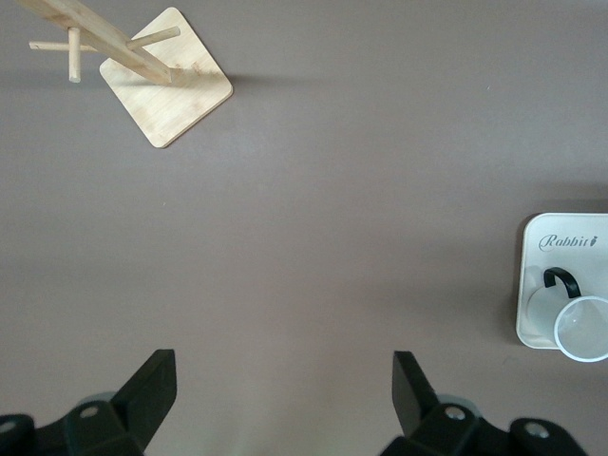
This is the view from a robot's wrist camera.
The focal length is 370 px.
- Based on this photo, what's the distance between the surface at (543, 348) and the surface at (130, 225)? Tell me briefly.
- Straight-line distance, the surface at (543, 348) to the surface at (130, 225): 713 mm.
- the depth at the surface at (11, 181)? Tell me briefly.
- From the viewpoint of this photo, the surface at (11, 181) is 624 mm away.
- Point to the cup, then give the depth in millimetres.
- (581, 328), 552 mm
